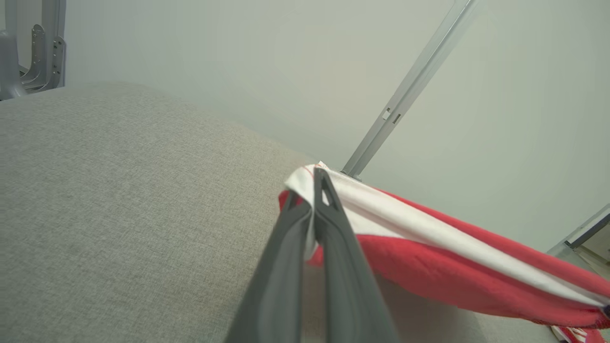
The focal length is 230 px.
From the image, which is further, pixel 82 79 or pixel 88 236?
pixel 82 79

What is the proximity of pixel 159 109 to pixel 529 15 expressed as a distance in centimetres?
85.1

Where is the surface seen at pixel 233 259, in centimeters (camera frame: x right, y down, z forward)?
(-6.2, 8.1, 20.0)

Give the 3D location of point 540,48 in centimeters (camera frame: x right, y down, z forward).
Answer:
(62.3, -31.4, 58.0)

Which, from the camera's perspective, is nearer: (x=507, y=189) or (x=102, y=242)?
(x=102, y=242)

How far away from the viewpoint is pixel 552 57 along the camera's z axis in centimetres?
58.8

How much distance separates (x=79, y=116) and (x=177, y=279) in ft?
0.724

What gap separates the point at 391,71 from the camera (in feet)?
2.063

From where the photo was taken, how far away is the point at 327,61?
618mm

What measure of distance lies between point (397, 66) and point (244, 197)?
1.859ft

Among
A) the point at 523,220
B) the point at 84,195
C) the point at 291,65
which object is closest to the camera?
the point at 84,195

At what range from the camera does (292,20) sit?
56.9 centimetres

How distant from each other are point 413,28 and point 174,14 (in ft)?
1.964

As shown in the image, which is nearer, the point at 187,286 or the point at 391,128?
the point at 187,286

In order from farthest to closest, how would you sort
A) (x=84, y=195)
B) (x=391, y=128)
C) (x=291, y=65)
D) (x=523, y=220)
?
(x=523, y=220) > (x=391, y=128) > (x=291, y=65) > (x=84, y=195)

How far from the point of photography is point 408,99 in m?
0.667

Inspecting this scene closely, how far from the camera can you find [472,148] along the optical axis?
73.3 centimetres

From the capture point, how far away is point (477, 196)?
2.695 feet

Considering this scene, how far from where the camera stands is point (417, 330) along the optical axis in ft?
0.773

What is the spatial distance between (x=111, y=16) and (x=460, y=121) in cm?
99.9

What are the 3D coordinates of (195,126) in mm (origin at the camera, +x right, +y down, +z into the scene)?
(-158, -57, 333)

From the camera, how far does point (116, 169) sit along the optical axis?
0.215m

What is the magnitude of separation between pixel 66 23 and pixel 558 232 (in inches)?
70.76
